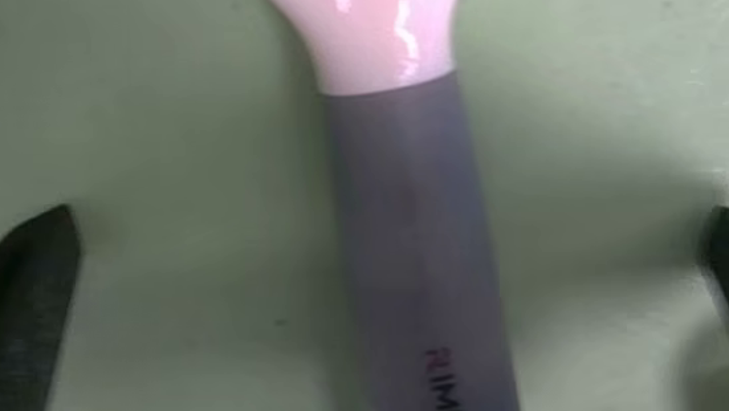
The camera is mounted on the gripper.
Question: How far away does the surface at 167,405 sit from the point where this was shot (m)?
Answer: 0.134 m.

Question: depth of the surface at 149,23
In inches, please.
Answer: 4.5 in.

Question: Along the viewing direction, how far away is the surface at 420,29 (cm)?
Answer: 10.4 cm.

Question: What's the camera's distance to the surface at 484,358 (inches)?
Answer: 4.4 in.

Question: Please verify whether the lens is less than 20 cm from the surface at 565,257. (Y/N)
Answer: Y.

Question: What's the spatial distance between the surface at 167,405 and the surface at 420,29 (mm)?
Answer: 72 mm.

